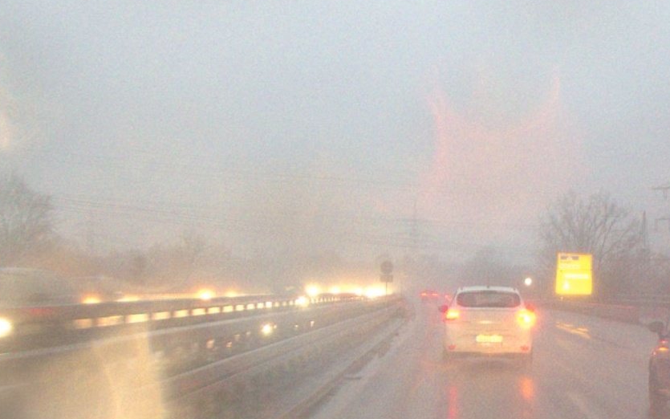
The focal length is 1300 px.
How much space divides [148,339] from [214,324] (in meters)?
4.22

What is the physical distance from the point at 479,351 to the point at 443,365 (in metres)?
0.68

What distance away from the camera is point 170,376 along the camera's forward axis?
1277cm

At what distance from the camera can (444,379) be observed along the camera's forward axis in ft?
75.7

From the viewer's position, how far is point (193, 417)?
506 inches

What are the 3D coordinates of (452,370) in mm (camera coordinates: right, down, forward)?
(2107, 2759, 23115)

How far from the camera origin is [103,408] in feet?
33.7

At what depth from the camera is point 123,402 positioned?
9.94m

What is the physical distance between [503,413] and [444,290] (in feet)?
7.76

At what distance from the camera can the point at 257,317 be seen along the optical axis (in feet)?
88.9

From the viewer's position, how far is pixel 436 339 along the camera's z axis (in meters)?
23.2

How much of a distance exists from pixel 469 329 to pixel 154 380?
40.7 ft

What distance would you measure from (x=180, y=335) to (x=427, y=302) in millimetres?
5782

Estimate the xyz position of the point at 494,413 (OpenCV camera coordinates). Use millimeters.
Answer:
(2862, 3496, 23029)

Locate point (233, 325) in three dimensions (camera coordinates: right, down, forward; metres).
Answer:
(-1.85, 2.04, 24.17)

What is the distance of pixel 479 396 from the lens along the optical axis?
75.6ft

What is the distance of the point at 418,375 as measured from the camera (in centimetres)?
2295
